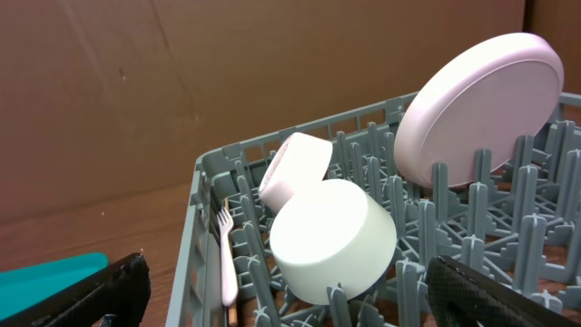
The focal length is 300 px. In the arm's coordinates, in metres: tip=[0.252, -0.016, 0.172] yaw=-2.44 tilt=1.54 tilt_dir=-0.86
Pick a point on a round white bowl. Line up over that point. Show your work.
Round white bowl: at (331, 241)
Going straight down, the gripper lands: below the picture
Offset right in the picture ≈ 0.015 m
Offset up in the picture ≈ 0.113 m
Picture right, in the arm's axes = (cos(yaw), sin(yaw)) = (cos(-2.44), sin(-2.44)) = (-0.764, -0.645)
Picture up, in the arm's axes = (-sin(yaw), cos(yaw)) = (0.645, -0.764)
Move = offset right · picture right + offset up · picture up = 0.015 · (-0.764, -0.645) + 0.113 · (0.645, -0.764) = (0.061, -0.096) m
Target = tip + move = (0.252, -0.016) + (0.061, -0.096) = (0.313, -0.112) m
Distance to move = √(0.061² + (-0.096)²) = 0.114 m
Lined up already (within 0.02 m)? 0.114 ≥ 0.02, so no
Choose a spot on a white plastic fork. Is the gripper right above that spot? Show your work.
White plastic fork: at (223, 259)
Going straight down, the gripper lands: below the picture
Offset right in the picture ≈ -0.109 m
Offset up in the picture ≈ 0.178 m
Picture right, in the arm's axes = (cos(yaw), sin(yaw)) = (cos(-2.44), sin(-2.44)) = (-0.764, -0.645)
Picture up, in the arm's axes = (-sin(yaw), cos(yaw)) = (0.645, -0.764)
Move = offset right · picture right + offset up · picture up = -0.109 · (-0.764, -0.645) + 0.178 · (0.645, -0.764) = (0.198, -0.066) m
Target = tip + move = (0.252, -0.016) + (0.198, -0.066) = (0.450, -0.082) m
Distance to move = √(0.198² + (-0.066)²) = 0.209 m
Lined up (within 0.02 m)? 0.209 ≥ 0.02, so no
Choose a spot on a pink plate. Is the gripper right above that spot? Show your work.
Pink plate: at (477, 108)
Going straight down, the gripper lands: below the picture
Offset right in the picture ≈ 0.173 m
Offset up in the picture ≈ 0.203 m
Picture right, in the arm's axes = (cos(yaw), sin(yaw)) = (cos(-2.44), sin(-2.44)) = (-0.764, -0.645)
Picture up, in the arm's axes = (-sin(yaw), cos(yaw)) = (0.645, -0.764)
Move = offset right · picture right + offset up · picture up = 0.173 · (-0.764, -0.645) + 0.203 · (0.645, -0.764) = (-0.001, -0.267) m
Target = tip + move = (0.252, -0.016) + (-0.001, -0.267) = (0.251, -0.283) m
Distance to move = √((-0.001)² + (-0.267)²) = 0.267 m
Lined up (within 0.02 m)? 0.267 ≥ 0.02, so no
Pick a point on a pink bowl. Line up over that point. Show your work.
Pink bowl: at (295, 168)
Going straight down, the gripper lands: below the picture
Offset right in the picture ≈ -0.012 m
Offset up in the picture ≈ 0.231 m
Picture right, in the arm's axes = (cos(yaw), sin(yaw)) = (cos(-2.44), sin(-2.44)) = (-0.764, -0.645)
Picture up, in the arm's axes = (-sin(yaw), cos(yaw)) = (0.645, -0.764)
Move = offset right · picture right + offset up · picture up = -0.012 · (-0.764, -0.645) + 0.231 · (0.645, -0.764) = (0.158, -0.169) m
Target = tip + move = (0.252, -0.016) + (0.158, -0.169) = (0.410, -0.185) m
Distance to move = √(0.158² + (-0.169)²) = 0.231 m
Lined up already (within 0.02 m)? 0.231 ≥ 0.02, so no
